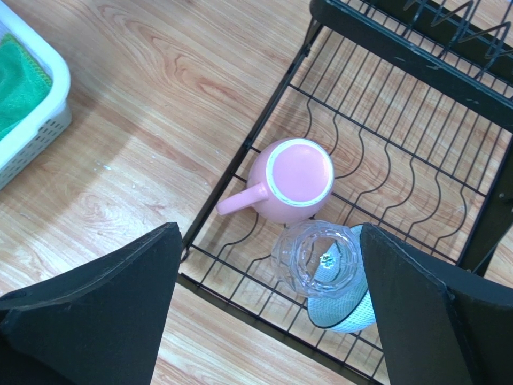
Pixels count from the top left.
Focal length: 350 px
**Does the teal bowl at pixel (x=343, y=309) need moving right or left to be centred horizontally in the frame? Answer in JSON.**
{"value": "left"}

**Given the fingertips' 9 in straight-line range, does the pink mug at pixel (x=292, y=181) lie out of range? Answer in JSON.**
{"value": false}

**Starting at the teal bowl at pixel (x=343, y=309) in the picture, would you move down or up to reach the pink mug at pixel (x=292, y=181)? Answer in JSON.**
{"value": "up"}

